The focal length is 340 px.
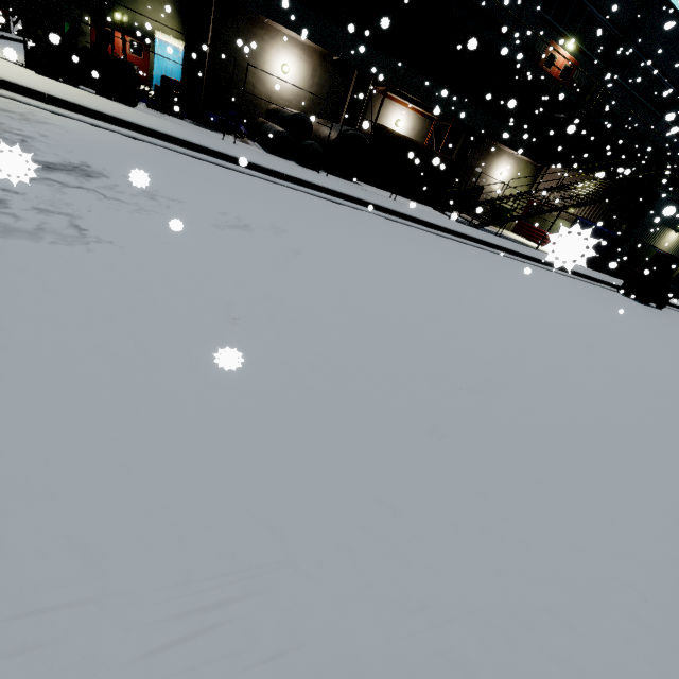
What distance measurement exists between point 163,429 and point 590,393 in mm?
4532

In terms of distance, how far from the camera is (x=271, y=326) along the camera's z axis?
2836 millimetres

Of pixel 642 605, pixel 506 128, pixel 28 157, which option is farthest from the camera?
pixel 506 128

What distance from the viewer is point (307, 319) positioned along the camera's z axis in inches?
124

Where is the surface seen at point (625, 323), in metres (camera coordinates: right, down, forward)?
(8.03, -0.46, 9.53)

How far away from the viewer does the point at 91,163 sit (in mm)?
4859

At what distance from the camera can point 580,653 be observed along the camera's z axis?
1.47m

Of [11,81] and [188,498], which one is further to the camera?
[11,81]

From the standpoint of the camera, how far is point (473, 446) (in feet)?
7.95

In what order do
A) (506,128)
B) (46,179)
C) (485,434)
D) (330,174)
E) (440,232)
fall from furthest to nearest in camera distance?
(506,128) > (330,174) > (440,232) > (46,179) > (485,434)

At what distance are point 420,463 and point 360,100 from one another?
21422 millimetres

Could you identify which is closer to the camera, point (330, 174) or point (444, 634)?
point (444, 634)

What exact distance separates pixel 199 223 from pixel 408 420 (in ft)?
11.8

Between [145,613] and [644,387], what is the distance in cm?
648

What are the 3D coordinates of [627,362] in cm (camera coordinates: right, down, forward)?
(504, 40, 595)

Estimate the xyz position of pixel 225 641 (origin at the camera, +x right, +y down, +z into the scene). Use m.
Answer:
(-0.37, 0.98, 1.10)

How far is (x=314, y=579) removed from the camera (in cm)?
134

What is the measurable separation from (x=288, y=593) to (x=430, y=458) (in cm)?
120

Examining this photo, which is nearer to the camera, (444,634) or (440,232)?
(444,634)

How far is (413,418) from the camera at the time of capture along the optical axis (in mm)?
2449

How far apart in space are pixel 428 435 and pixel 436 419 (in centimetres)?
24

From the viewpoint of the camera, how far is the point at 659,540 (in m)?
2.27

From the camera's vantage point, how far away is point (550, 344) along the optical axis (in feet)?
17.1
